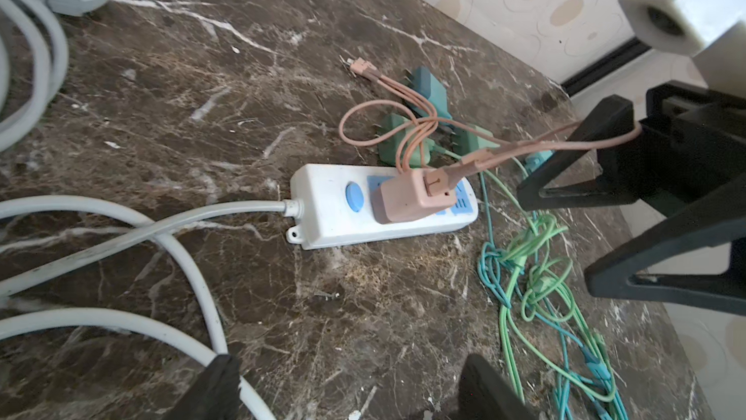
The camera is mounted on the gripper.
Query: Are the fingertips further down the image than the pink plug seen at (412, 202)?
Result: yes
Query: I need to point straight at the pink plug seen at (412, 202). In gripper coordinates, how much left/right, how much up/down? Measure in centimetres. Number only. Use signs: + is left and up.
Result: [-4.5, -2.5]
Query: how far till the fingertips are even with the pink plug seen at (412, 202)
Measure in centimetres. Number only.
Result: 13.2
